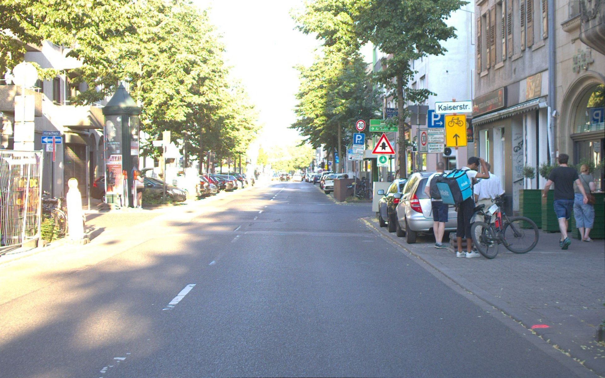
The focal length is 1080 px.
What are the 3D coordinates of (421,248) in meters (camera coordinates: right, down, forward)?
(2.49, 1.30, 22.29)

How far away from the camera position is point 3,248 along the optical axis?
776 inches

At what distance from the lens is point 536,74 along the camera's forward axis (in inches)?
1263

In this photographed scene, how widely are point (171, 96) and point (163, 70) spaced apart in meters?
2.97

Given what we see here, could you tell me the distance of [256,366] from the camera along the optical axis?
335 inches

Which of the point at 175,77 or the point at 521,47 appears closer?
the point at 521,47

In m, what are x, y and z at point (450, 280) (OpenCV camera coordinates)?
(2.24, 1.42, 16.10)

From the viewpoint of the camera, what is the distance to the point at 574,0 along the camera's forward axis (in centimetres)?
2758

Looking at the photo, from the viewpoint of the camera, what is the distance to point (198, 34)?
50.1m

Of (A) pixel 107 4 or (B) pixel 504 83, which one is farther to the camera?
(B) pixel 504 83

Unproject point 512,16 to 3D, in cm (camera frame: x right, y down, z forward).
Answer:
(720, -568, 3661)

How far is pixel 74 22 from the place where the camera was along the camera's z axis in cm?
2407

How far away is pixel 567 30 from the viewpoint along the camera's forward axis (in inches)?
1118

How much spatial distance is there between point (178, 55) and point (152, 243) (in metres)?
26.6

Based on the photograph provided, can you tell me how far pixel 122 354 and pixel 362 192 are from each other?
4840 centimetres

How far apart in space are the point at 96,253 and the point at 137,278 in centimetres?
557

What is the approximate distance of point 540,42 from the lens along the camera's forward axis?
103 ft

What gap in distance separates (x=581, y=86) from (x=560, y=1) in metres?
2.88

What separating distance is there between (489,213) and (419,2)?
1323cm

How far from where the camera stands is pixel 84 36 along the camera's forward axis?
2499cm

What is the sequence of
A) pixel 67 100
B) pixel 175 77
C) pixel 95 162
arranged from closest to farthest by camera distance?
pixel 175 77 < pixel 67 100 < pixel 95 162

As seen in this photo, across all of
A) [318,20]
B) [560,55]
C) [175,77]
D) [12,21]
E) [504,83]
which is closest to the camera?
[12,21]

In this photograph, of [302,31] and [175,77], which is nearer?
[302,31]
